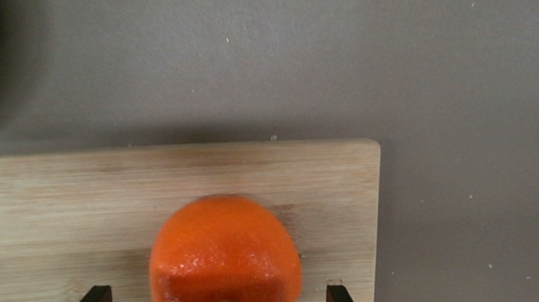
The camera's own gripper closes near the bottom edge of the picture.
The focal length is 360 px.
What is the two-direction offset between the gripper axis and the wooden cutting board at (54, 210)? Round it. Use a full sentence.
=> The planar move that aligns the end effector with the wooden cutting board at (54, 210) is 9 cm to the left and 3 cm up.
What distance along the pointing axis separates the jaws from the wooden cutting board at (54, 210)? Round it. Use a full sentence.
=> Depth-wise, along the approach, the wooden cutting board at (54, 210) lies in front of the fingers by 3 cm.
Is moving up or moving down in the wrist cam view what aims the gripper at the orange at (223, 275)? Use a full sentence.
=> Aiming the end effector at the orange at (223, 275) requires, in the camera image, a move up.
